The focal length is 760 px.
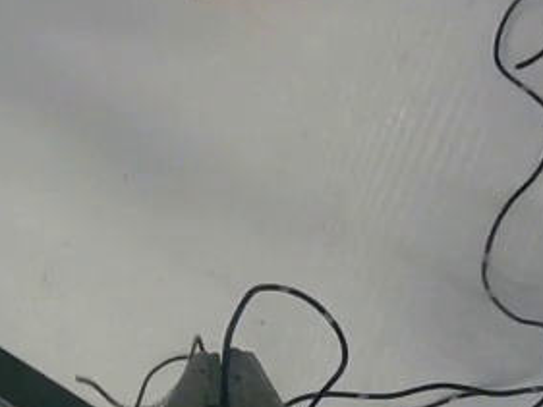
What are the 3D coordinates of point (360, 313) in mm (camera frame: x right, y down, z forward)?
(30, 38, 257)

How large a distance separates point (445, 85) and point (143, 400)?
0.172 m

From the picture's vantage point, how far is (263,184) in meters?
0.276

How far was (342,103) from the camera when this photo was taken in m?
0.261

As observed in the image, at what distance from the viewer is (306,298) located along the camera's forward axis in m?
0.268

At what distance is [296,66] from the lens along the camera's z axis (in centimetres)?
27.0

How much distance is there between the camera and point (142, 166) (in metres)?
0.305

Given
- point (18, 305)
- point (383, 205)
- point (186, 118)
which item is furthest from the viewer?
point (18, 305)

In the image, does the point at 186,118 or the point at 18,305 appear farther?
the point at 18,305

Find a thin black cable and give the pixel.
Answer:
(522,188)

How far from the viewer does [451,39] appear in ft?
0.794

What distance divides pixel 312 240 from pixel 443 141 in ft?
0.185

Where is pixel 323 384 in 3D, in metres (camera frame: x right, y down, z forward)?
(0.018, 0.065, 0.264)

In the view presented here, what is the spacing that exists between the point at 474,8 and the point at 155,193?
13.7 cm

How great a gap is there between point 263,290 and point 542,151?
0.107m

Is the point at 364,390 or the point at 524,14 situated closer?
the point at 524,14

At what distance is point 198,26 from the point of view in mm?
291

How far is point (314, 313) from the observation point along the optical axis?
0.873ft
